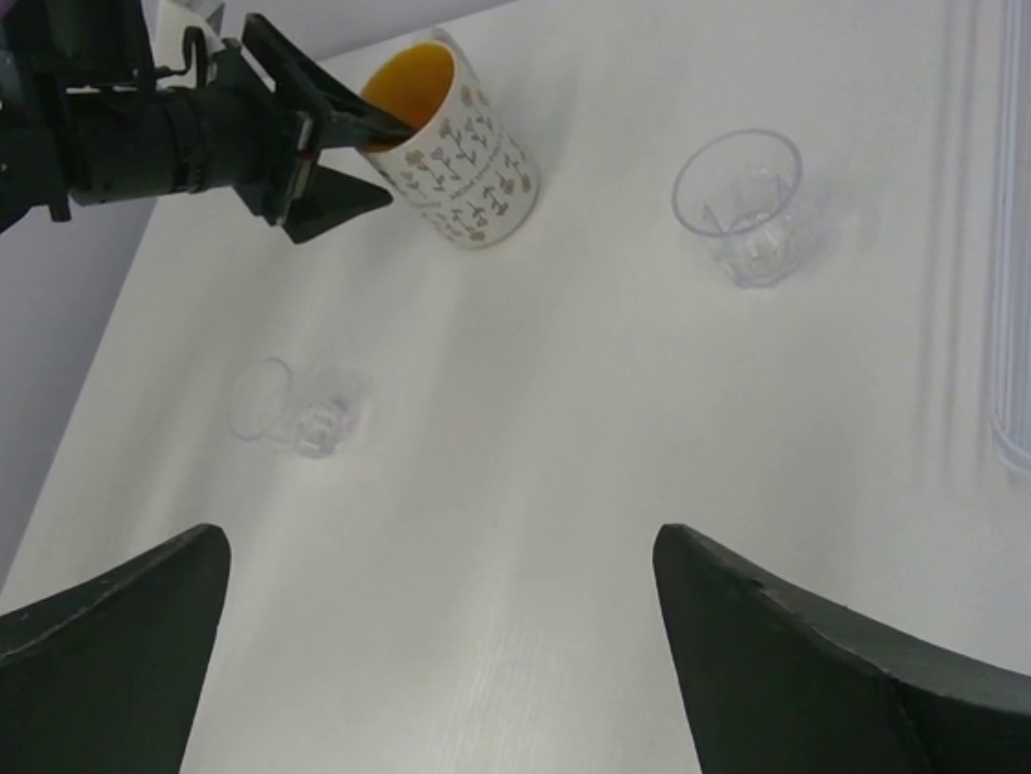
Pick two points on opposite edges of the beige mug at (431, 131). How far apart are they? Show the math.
True span ≈ 14.0 cm
Endpoints: (386, 63), (502, 237)
Span in pixels = √((502 - 386)² + (237 - 63)²) = 209 px
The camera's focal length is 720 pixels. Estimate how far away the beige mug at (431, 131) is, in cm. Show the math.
Distance = focal length × true span / span in pixels = 720 × 14.0 / 209 = 48.2 cm
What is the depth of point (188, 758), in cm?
53.2
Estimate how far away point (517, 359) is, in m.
0.488
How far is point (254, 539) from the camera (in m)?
0.571
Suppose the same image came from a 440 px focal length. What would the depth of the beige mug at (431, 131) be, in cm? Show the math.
Distance = focal length × true span / span in pixels = 440 × 14.0 / 209 = 29.5 cm
